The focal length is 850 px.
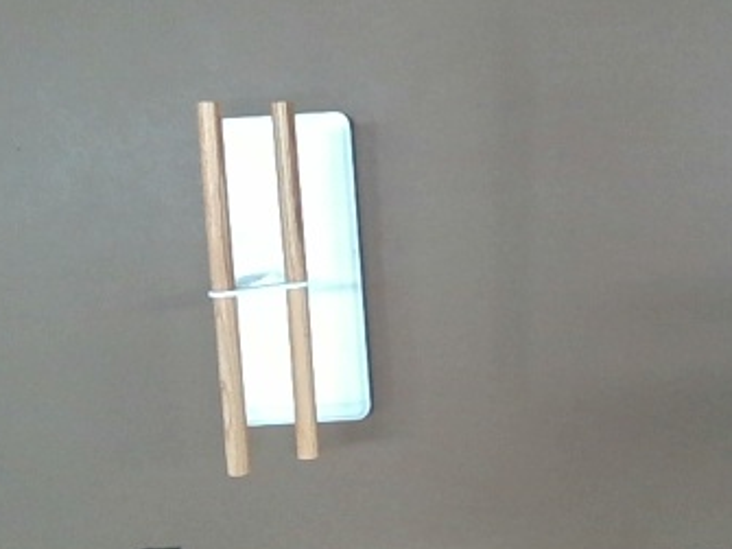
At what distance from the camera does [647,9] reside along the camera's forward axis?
2.082 feet

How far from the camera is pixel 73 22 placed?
69.3 cm

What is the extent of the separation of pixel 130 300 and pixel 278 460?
0.174 meters

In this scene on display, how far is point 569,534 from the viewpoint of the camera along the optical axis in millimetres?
673

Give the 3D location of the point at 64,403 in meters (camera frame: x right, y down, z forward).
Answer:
(-0.239, 0.104, 0.717)

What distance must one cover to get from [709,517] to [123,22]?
1.998 ft

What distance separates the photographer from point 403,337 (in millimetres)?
678

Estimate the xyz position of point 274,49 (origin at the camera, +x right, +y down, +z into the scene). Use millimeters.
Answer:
(-69, -174, 674)

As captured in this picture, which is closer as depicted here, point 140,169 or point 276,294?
point 276,294

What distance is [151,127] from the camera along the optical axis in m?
0.691

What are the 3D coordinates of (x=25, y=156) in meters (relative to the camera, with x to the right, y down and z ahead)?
(-0.264, -0.092, 0.706)

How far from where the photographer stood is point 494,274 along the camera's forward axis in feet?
2.181

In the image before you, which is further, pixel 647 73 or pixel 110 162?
pixel 110 162

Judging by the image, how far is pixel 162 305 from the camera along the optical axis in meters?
0.701

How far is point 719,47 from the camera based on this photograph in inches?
24.78

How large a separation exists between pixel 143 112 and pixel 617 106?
1.215 ft

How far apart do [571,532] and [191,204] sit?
0.403 metres

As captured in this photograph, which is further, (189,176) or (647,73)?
(189,176)

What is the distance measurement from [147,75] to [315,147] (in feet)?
0.478

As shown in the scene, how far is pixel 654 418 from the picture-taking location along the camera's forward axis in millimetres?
657

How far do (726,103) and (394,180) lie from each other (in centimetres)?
26.7
